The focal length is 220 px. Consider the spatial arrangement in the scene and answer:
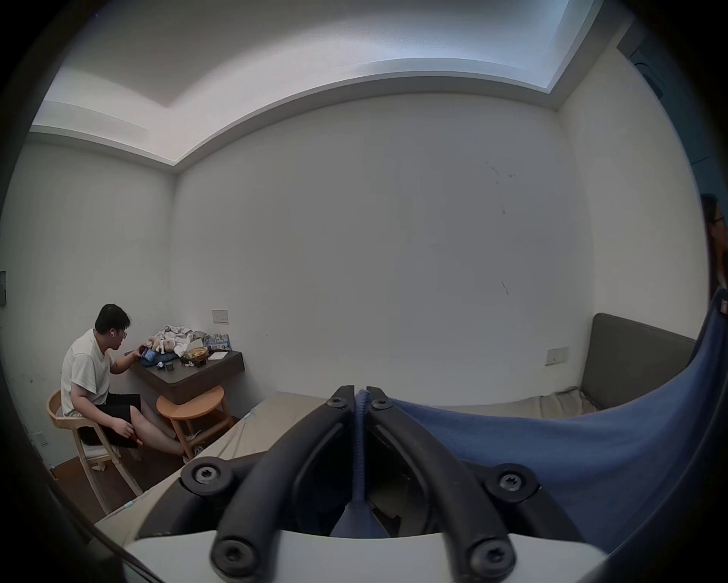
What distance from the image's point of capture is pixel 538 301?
0.902m

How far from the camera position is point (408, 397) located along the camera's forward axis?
1089 mm

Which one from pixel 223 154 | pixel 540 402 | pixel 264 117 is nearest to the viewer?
pixel 540 402

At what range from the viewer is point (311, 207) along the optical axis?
1131 mm

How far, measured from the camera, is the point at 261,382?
1.306m

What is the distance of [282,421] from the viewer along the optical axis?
3.111 feet

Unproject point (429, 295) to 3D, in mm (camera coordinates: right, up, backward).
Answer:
(319, -13, -1033)

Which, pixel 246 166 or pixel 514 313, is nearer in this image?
pixel 514 313

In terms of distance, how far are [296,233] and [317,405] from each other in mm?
992

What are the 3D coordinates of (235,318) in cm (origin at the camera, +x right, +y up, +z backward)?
(-88.7, -17.7, -130.9)

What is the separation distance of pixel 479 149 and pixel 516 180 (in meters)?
0.267

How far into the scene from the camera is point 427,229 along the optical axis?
101.0 cm

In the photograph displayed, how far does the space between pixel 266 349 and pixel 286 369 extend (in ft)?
0.598

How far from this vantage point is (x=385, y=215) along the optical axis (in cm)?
105.0

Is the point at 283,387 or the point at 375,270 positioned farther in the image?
the point at 283,387

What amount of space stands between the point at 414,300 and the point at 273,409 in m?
0.996

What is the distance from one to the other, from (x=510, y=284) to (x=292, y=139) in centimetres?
155.3

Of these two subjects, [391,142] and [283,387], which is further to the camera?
[283,387]

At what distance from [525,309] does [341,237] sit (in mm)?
1050

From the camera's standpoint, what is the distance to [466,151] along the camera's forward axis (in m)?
0.923

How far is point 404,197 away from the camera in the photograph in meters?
1.022

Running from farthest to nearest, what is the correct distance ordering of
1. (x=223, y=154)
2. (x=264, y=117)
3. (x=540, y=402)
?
(x=223, y=154)
(x=264, y=117)
(x=540, y=402)

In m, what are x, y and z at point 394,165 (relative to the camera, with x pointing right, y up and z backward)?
(0.158, 0.676, -1.017)
